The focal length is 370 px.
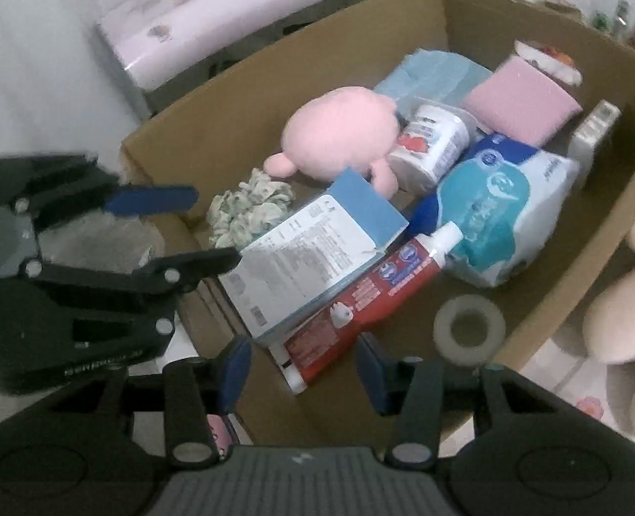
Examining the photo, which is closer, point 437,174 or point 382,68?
point 437,174

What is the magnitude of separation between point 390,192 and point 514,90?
168 mm

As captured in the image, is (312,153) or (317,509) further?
(312,153)

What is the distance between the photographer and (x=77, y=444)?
4.7 centimetres

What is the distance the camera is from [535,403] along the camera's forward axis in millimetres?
68

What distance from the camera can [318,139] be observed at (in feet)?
0.917

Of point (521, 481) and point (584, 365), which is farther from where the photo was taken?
point (584, 365)

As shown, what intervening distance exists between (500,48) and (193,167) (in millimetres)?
343

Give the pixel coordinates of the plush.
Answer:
(342, 133)

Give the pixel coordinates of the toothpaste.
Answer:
(362, 300)

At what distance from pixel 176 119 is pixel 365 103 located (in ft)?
0.505

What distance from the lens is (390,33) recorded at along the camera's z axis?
322 mm

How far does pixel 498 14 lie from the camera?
0.286 meters

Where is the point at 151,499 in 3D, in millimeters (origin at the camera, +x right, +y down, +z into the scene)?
(-24, 36, 41)

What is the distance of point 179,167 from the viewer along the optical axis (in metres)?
0.272

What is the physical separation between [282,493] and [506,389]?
0.059m

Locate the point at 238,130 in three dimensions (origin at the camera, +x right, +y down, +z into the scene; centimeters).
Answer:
(-6.6, -10.7, 28.7)

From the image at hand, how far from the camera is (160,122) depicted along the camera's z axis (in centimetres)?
24.8

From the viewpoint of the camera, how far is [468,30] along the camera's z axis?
0.329 m
